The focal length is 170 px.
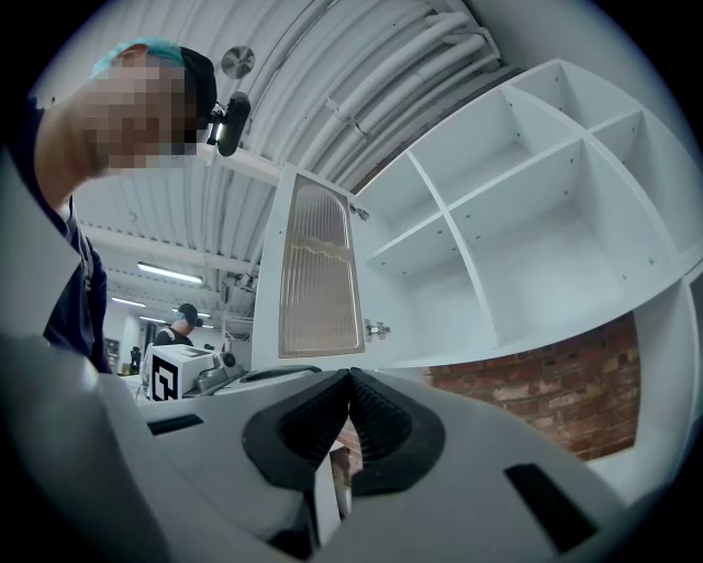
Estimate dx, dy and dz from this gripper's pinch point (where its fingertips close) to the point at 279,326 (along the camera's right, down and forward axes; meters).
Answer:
(-0.133, 0.025, 0.191)

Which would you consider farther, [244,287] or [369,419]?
[244,287]

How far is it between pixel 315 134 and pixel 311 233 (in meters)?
1.324

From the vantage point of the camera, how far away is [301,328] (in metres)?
0.324

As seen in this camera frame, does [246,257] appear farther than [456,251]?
Yes

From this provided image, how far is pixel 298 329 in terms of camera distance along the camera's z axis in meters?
0.319

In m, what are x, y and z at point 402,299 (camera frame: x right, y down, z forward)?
(0.180, 0.053, 0.586)

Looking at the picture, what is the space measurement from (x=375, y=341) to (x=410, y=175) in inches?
23.94

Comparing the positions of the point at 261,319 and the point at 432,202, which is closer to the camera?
the point at 261,319

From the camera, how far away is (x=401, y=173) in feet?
1.795

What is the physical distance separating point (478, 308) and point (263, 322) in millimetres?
579

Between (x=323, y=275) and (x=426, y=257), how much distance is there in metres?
0.349

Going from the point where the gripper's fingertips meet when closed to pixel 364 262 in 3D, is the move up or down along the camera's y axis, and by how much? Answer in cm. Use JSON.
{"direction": "up", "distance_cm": 12.5}

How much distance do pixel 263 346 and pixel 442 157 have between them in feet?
2.550

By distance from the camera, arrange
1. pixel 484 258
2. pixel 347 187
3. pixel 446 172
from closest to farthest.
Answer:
pixel 484 258 < pixel 446 172 < pixel 347 187

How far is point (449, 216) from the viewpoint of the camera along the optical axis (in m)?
0.329

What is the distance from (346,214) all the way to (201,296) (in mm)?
4853

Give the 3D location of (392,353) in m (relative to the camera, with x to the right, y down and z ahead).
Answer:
(0.115, 0.197, 0.452)

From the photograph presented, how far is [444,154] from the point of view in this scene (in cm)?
46.0

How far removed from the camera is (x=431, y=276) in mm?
580

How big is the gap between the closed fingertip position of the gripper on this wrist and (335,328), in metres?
0.271

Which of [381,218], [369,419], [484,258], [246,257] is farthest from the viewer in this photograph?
[246,257]

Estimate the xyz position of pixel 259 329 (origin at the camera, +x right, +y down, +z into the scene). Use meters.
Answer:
(-0.168, 0.080, 0.272)

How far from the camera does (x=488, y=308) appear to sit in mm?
243

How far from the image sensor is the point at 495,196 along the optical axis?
28.3 cm

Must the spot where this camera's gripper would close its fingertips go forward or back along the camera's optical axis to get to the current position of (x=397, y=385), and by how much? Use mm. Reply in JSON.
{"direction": "back", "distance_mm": 18}

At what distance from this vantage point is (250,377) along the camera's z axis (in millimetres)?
163
